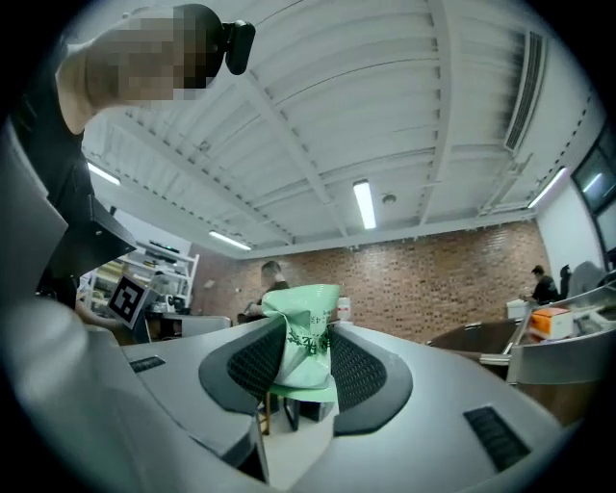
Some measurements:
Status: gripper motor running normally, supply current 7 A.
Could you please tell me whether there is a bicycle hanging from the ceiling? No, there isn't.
Tell me if point (285, 244) is farther away than point (243, 138). Return JSON. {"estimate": true}
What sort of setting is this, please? An indoor workspace with a brick wall
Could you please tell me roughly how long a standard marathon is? A standard marathon is about 42.2 kilometres long.
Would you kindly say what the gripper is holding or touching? A crumpled pale-green packet
Give the depth of the white ribbed ceiling at (385, 126) relative to the camera. Report lengths in metres. Return JSON. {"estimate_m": 1.48}
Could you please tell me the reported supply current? 7 A
